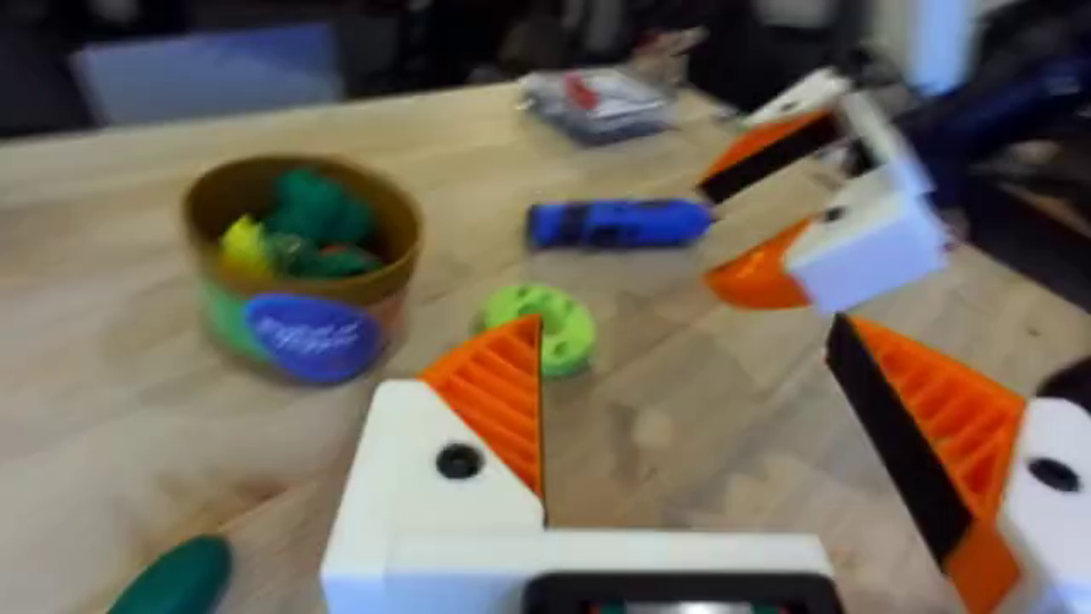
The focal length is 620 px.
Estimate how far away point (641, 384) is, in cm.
48.2
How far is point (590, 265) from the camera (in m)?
0.587
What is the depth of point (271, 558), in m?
0.316
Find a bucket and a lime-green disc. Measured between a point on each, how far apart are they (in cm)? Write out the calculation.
Bucket: at (309, 326), depth ≈ 35.1 cm
Lime-green disc: at (524, 299), depth ≈ 49.2 cm
Difference in the image plane ≈ 11.9 cm
Depth difference = 49.2 - 35.1 = 14.1 cm
Total distance = √(difference in the image plane² + depth difference²) = √(11.9² + 14.1²) = 18.5 cm
